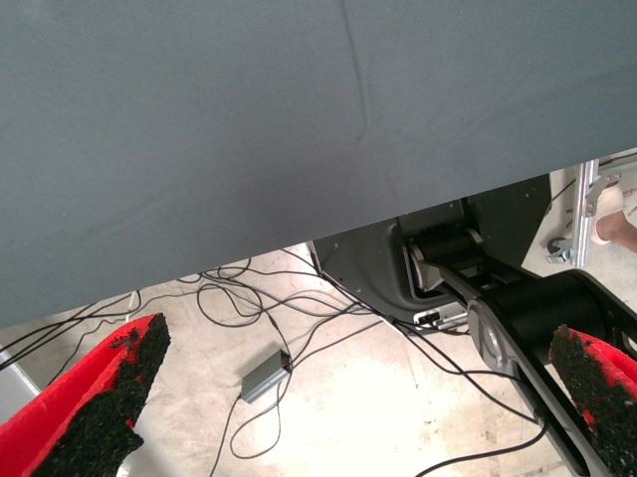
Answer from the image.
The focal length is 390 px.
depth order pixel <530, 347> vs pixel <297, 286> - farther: pixel <297, 286>
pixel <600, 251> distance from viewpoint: 1352 millimetres
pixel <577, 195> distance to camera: 1187 millimetres
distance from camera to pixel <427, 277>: 903 millimetres
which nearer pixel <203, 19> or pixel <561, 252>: pixel <203, 19>
